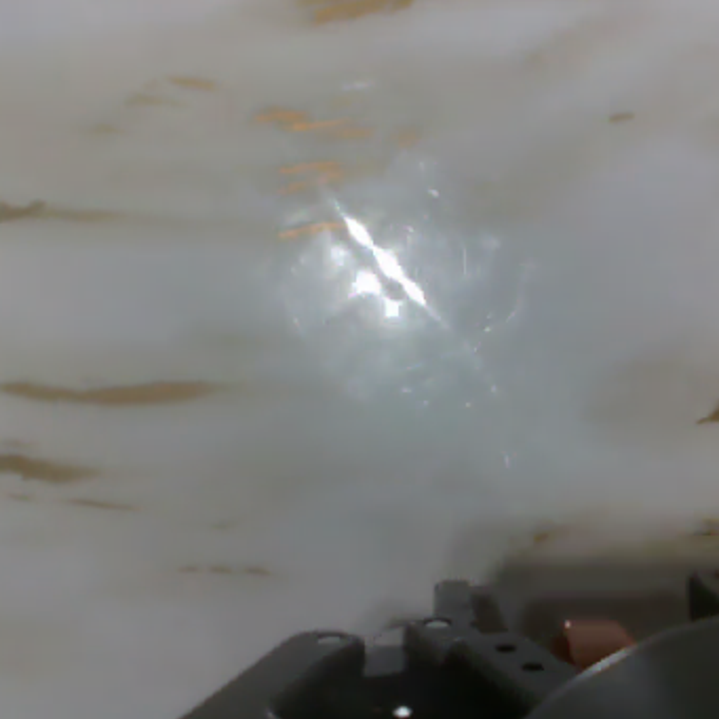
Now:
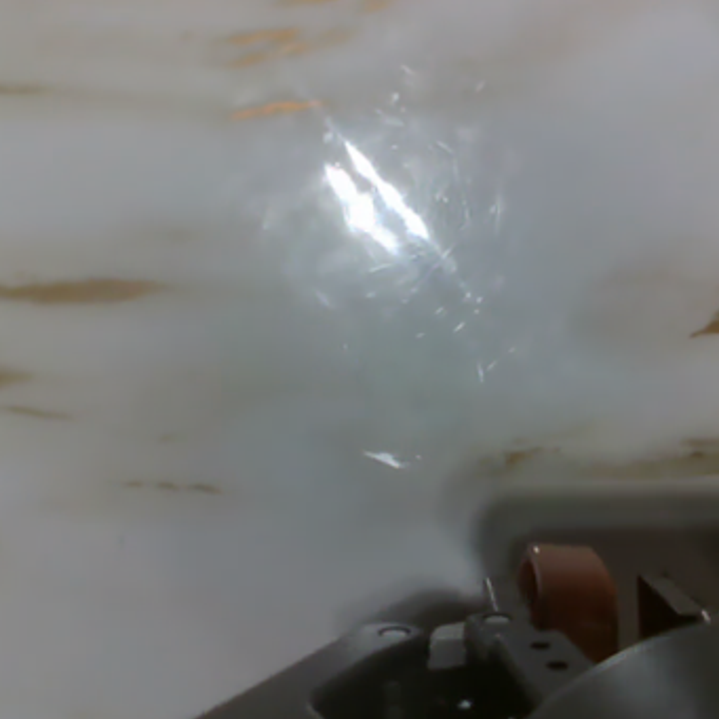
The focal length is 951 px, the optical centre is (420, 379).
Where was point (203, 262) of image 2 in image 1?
[251, 365]
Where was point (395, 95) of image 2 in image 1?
[425, 215]
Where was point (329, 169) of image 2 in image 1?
[362, 280]
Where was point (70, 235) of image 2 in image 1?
[132, 343]
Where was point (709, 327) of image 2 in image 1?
[712, 415]
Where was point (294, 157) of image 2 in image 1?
[330, 270]
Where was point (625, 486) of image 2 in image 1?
[640, 562]
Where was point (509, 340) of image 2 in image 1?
[529, 430]
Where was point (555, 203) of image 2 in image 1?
[568, 305]
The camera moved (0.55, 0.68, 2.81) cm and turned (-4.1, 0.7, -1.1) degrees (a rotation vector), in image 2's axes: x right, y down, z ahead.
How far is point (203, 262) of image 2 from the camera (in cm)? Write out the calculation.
Match in image 1: (251, 365)
Lens distortion: small
With the camera's turn undone = (251, 365) rotated by (4.1, -0.7, 1.1) degrees = (239, 293)
Parallax in x = 239 - 203 = 36 px
Pixels from centre = 239 - 420 = -181 px
Depth = (focal length * move right - pixels from centre * move ahead) / parallax = (951 * 0.55 - (-181) * 2.81) / 36 = (523.05 - (-508.61)) / 36 = 1031.66 / 36 = 28.7 cm
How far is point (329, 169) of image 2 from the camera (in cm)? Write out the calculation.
Match in image 1: (362, 280)
Lens distortion: small
With the camera's turn undone = (362, 280) rotated by (4.1, -0.7, 1.1) degrees = (352, 209)
Parallax in y = 209 - 169 = 40 px
Pixels from centre = 209 - 379 = -170 px
Depth = (focal length * move down - pixels from centre * move ahead) / parallax = (951 * 0.68 - (-170) * 2.81) / 40 = (646.68 - (-477.7)) / 40 = 1124.38 / 40 = 28.1 cm
